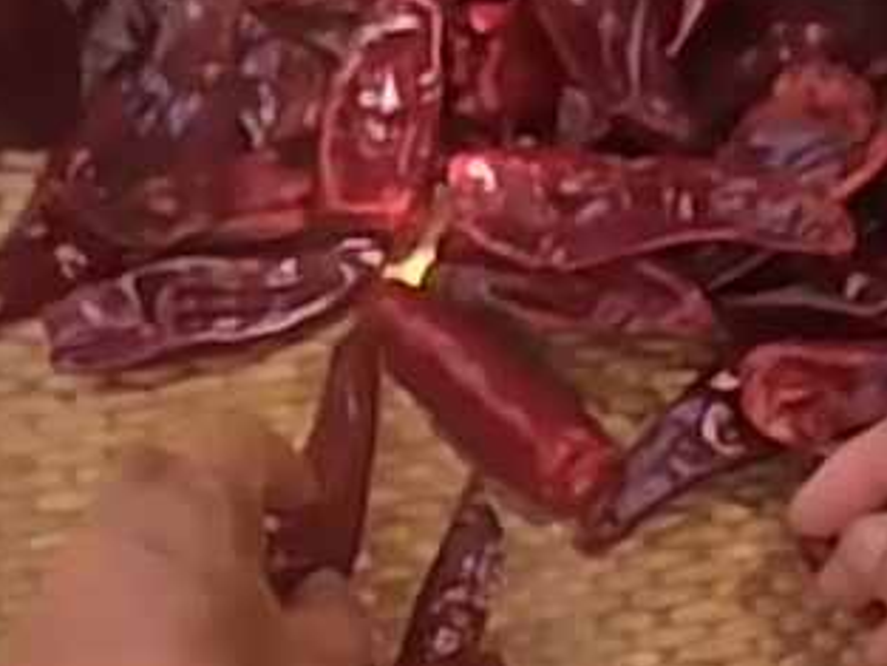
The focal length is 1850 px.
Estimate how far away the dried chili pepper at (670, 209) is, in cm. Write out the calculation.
Opposite edges: (435, 209), (849, 209)
True span ~ 10.7 cm
Span in pixels = 849 - 435 = 414 px
Depth = focal length * true span / span in pixels = 1850 * 10.7 / 414 = 47.8 cm
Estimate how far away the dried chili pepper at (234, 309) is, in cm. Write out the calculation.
Opposite edges: (45, 335), (381, 262)
True span ~ 9.7 cm
Span in pixels = sqrt((381 - 45)**2 + (335 - 262)**2) = 344 px
Depth = focal length * true span / span in pixels = 1850 * 9.7 / 344 = 52.2 cm
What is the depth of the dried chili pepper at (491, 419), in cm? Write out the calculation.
Opposite edges: (381, 280), (601, 508)
True span ~ 8.5 cm
Span in pixels = sqrt((601 - 381)**2 + (508 - 280)**2) = 317 px
Depth = focal length * true span / span in pixels = 1850 * 8.5 / 317 = 49.6 cm
